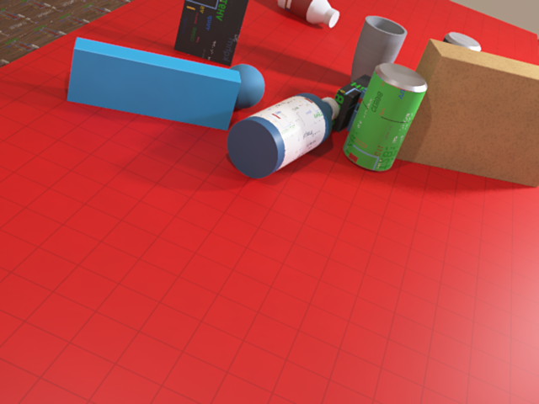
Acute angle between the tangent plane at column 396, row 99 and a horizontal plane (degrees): 90°
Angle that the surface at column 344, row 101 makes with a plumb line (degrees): 0°
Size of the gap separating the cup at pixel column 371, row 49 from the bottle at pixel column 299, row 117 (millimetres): 170 mm
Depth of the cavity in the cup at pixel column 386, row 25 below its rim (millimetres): 94 mm
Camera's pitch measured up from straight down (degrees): 57°
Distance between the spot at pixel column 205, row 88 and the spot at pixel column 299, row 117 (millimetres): 117 mm
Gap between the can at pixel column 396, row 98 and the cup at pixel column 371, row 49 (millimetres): 165 mm
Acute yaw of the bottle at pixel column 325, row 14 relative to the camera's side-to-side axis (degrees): 34°
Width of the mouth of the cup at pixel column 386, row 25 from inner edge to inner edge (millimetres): 58 mm
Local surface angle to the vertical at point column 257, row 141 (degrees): 0°
